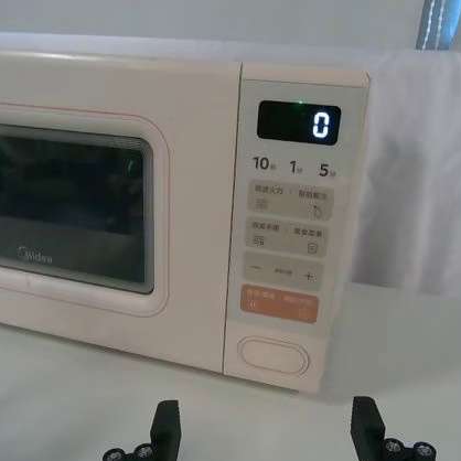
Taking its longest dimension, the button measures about 6 centimeters.
